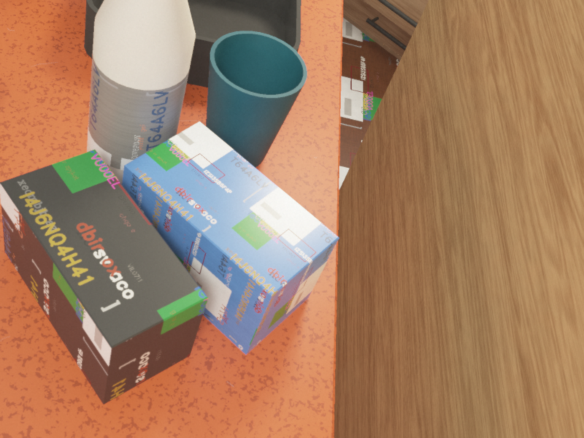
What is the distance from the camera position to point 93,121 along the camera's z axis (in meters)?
0.476

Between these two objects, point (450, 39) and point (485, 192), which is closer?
point (485, 192)

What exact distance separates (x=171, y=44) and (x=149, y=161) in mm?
77

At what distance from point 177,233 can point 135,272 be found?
52 millimetres

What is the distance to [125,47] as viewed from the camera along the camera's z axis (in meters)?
0.418

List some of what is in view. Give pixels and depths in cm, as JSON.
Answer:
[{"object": "cup", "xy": [255, 74], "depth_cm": 56.8}]

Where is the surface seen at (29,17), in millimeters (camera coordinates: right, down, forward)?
(-225, -173, 624)

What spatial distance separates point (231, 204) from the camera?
0.455m

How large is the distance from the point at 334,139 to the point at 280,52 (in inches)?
4.22

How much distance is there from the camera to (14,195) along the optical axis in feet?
1.379

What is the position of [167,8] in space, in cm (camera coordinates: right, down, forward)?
(-7.0, -11.9, 41.0)

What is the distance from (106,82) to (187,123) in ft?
0.508

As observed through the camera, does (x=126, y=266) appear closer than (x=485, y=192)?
Yes

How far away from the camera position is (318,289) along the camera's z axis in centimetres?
52.5

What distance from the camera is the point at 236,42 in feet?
1.781

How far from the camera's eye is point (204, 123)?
0.599 metres

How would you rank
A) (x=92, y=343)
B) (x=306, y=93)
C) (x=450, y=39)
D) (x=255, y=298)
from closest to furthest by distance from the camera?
1. (x=92, y=343)
2. (x=255, y=298)
3. (x=306, y=93)
4. (x=450, y=39)

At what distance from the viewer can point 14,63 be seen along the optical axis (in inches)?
23.04
